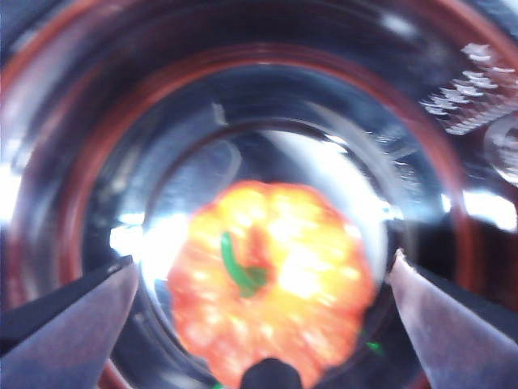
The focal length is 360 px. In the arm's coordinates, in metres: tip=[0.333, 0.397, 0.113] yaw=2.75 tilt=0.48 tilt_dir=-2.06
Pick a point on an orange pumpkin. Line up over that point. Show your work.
Orange pumpkin: at (275, 292)
Spot straight below the gripper: (265, 263)
Gap right in the picture ≈ 0.003 m
Gap up in the picture ≈ -0.008 m
Picture right, in the arm's axes = (cos(yaw), sin(yaw)) = (cos(2.75), sin(2.75)) = (-0.924, 0.382)
Picture up, in the arm's axes = (-sin(yaw), cos(yaw)) = (-0.382, -0.924)
Move = gap right × picture right + gap up × picture up = 0.003 × (-0.924, 0.382) + (-0.008) × (-0.382, -0.924) = (0.000, 0.009) m
Target = tip + move = (0.333, 0.397) + (0.000, 0.009) = (0.333, 0.406) m
Length of the move = √(0.000² + 0.009²) = 0.009 m
Lined up already (within 0.02 m)? 0.009 < 0.02, so yes
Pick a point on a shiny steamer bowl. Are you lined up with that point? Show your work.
Shiny steamer bowl: at (421, 97)
Spot straight below the gripper: (265, 263)
Gap right in the picture ≈ 0.066 m
Gap up in the picture ≈ 0.069 m
Picture right, in the arm's axes = (cos(yaw), sin(yaw)) = (cos(2.75), sin(2.75)) = (-0.924, 0.382)
Picture up, in the arm's axes = (-sin(yaw), cos(yaw)) = (-0.382, -0.924)
Move = gap right × picture right + gap up × picture up = 0.066 × (-0.924, 0.382) + 0.069 × (-0.382, -0.924) = (-0.087, -0.039) m
Target = tip + move = (0.333, 0.397) + (-0.087, -0.039) = (0.246, 0.358) m
Length of the move = √((-0.087)² + (-0.039)²) = 0.095 m
Lined up (within 0.02 m)? 0.095 ≥ 0.02, so no
